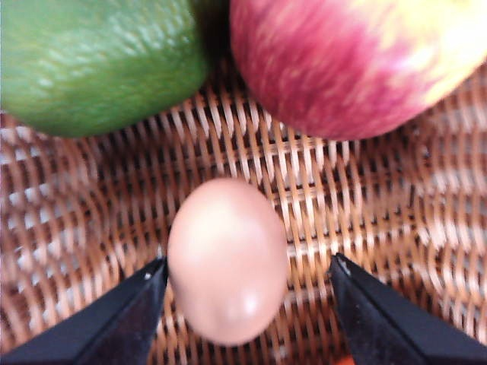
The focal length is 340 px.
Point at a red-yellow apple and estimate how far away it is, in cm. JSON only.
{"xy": [340, 68], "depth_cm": 7.4}
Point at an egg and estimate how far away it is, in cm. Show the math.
Location: (227, 252)
Endpoints: (221, 179), (234, 344)
Size in the image = √((234 - 221)² + (344 - 179)²) = 166 px
Physical size ≈ 5.5 cm
Depth = focal length × physical size / size in the image = 340 × 5.5 / 166 = 11.3 cm
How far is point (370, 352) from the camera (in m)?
0.094
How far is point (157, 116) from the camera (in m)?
0.143
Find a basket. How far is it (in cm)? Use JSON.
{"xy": [394, 201], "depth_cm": 14.4}
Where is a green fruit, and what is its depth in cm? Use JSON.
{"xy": [92, 66], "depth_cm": 9.4}
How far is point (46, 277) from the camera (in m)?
0.124
